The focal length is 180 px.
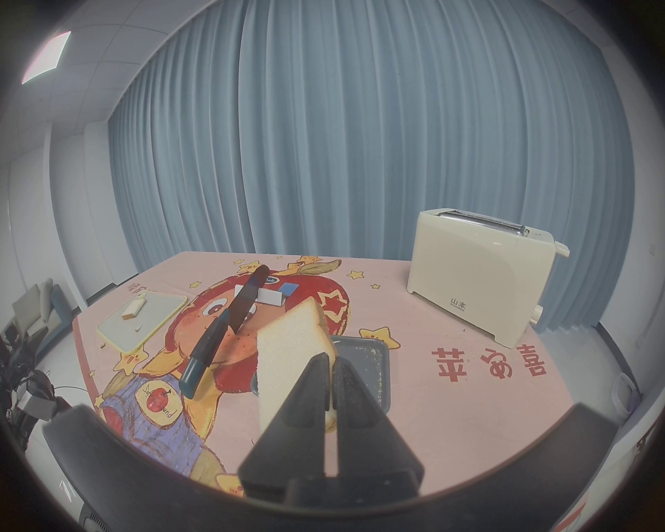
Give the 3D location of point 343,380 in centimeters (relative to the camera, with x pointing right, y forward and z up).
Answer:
(0.5, 7.0, -4.9)

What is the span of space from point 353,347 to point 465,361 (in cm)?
15.8

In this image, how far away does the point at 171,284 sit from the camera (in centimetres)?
42.8

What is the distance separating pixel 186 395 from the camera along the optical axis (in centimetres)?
14.3

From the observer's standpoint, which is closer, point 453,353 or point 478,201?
point 453,353

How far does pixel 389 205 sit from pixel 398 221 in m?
0.103

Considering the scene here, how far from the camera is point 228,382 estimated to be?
0.188 m

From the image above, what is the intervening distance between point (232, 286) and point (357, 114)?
91.7 centimetres

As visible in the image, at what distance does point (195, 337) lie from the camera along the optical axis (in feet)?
0.836

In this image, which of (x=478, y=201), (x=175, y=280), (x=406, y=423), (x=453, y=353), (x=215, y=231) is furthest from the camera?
(x=215, y=231)

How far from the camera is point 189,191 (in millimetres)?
1161

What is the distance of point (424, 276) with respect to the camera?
0.998 feet

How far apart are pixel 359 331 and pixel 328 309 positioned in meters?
0.077

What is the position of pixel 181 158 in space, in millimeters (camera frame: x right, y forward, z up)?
(-1192, 1027, 857)

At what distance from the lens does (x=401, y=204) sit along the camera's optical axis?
86.0 centimetres

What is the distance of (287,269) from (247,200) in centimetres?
77.9

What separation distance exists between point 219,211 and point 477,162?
5.327 feet

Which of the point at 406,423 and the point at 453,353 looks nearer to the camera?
the point at 406,423

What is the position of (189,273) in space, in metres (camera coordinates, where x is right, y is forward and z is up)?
(-0.462, 0.491, -0.024)

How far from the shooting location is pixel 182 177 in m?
1.154

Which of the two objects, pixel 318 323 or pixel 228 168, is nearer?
pixel 318 323

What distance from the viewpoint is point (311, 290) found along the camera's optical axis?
0.378 metres

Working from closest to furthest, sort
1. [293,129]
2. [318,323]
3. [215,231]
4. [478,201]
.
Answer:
[318,323] → [478,201] → [293,129] → [215,231]
